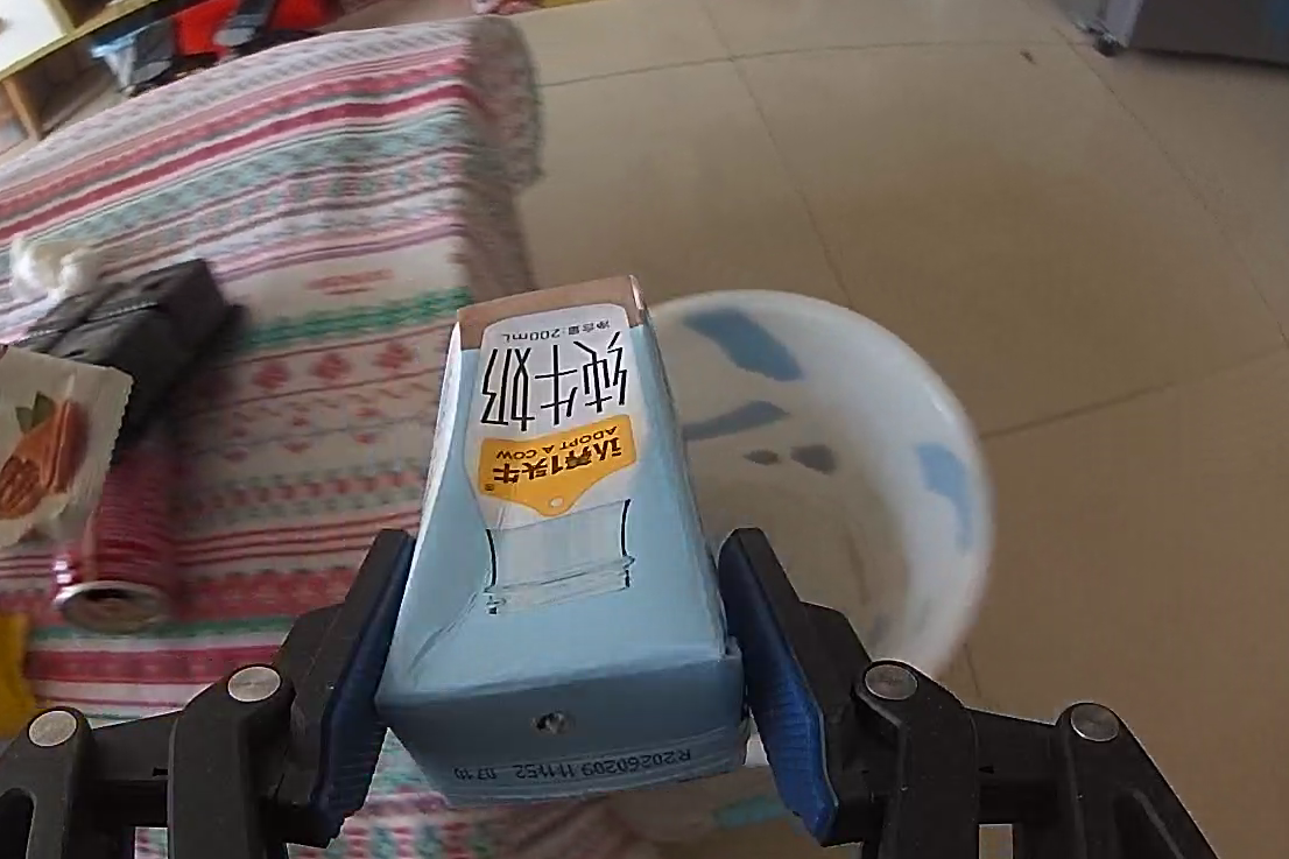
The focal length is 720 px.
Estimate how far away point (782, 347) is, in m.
0.304
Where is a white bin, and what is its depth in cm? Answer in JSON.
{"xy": [908, 430], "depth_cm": 27.8}
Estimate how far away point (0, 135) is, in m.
1.055
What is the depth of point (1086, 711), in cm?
6.3
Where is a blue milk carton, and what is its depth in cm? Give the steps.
Position in the image: (564, 523)
Endpoints: (409, 567), (698, 522)
Apparent size = sqrt((698 - 409)^2 + (567 - 522)^2) = 292 px
True size ≈ 4.2 cm
Depth = focal length * true size / apparent size = 720 * 4.2 / 292 = 10.4 cm
